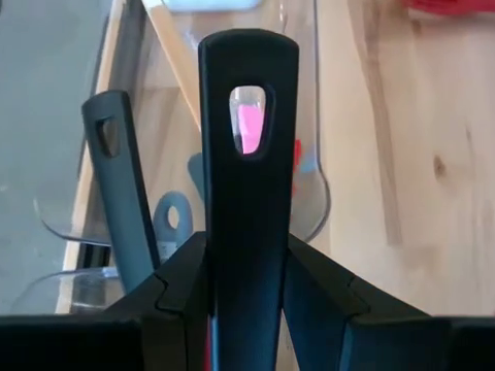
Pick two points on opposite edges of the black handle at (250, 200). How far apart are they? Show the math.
True span ~ 2.2 cm
Opposite edges: (205, 200), (290, 200)
Span in the image = 290 - 205 = 85 px
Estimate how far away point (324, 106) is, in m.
0.309
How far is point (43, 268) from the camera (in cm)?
121.4
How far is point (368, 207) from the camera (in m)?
0.276
